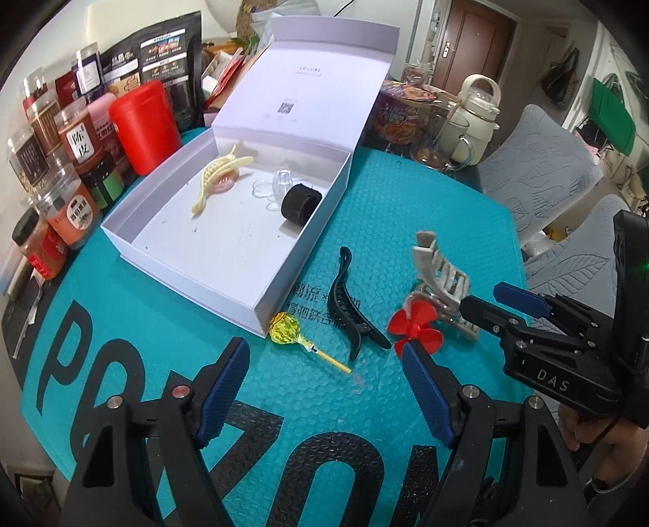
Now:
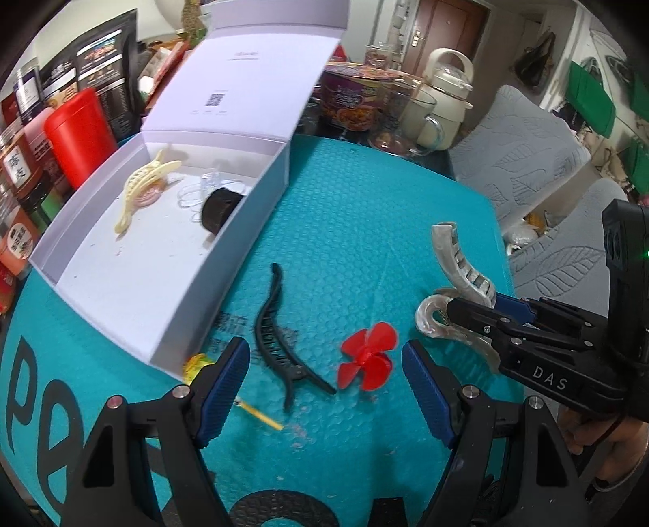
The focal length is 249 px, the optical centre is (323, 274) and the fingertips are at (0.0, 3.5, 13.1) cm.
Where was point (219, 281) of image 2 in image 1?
[300, 259]
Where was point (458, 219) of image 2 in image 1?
[483, 228]
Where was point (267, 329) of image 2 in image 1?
[340, 295]
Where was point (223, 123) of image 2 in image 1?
[293, 129]
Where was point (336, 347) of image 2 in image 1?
[389, 314]
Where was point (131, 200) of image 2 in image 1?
[207, 186]
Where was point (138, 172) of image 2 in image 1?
[214, 162]
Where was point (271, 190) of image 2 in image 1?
[338, 190]
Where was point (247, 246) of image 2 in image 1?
[318, 233]
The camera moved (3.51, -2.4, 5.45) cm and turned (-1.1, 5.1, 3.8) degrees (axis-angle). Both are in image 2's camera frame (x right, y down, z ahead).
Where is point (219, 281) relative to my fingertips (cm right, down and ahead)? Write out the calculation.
Match in image 1: (300, 259)
Lens distortion: too large to triangulate
Estimated depth ≈ 17.3 cm
Right of the camera ≈ -7.6 cm
Down from the camera ≈ 0.5 cm
Offset = (right, down, depth) - fingertips = (-7.6, 0.5, 17.3) - (0.0, 3.5, 13.1) = (-7.6, -3.0, 4.2) cm
Between the fingers? no
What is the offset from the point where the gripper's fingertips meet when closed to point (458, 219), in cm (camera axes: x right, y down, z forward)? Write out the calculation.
Match in image 1: (483, 228)
Lens distortion: too large to triangulate
Estimated depth ≈ 26.0 cm
Right of the camera ≈ 16.2 cm
Down from the camera ≈ -6.5 cm
Offset = (right, down, depth) - fingertips = (16.2, -6.5, 26.0) - (0.0, 3.5, 13.1) = (16.2, -10.0, 12.9) cm
Between the fingers? no
